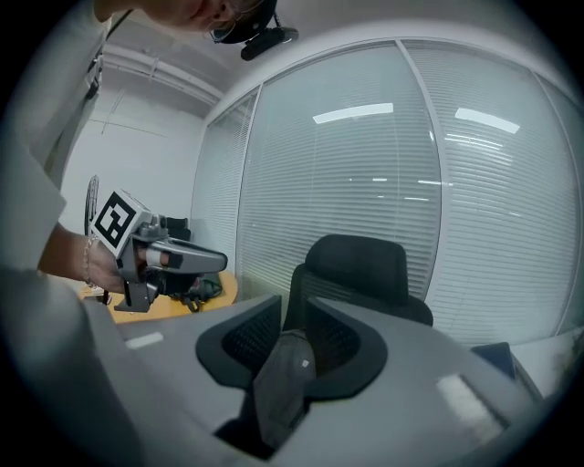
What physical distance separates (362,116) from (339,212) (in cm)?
47.2

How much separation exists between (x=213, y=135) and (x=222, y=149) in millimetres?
445

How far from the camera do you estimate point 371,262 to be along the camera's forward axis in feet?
1.241

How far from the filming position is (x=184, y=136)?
1354 millimetres

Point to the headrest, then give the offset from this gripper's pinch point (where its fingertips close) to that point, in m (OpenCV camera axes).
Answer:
(360, 260), offset (0.222, 0.041, 0.299)

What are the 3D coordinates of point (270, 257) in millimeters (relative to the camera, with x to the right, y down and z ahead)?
(-127, 152, 763)

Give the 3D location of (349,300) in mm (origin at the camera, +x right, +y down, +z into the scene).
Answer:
(197, 242, 427)

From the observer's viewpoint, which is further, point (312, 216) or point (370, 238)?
point (312, 216)

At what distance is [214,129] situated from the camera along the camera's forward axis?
1249mm

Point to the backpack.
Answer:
[282, 374]

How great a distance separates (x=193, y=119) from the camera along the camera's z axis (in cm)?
138.1

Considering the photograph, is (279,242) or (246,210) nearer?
(279,242)

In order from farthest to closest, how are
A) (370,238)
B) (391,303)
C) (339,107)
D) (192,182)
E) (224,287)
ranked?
(192,182) → (224,287) → (339,107) → (370,238) → (391,303)

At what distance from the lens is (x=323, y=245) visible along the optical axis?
48.6cm

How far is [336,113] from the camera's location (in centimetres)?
55.1

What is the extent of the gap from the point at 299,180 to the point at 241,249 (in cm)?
59.6

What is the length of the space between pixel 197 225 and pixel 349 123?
1.615 m

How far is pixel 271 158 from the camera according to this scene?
76.7 cm

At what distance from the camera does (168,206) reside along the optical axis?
136.6 centimetres
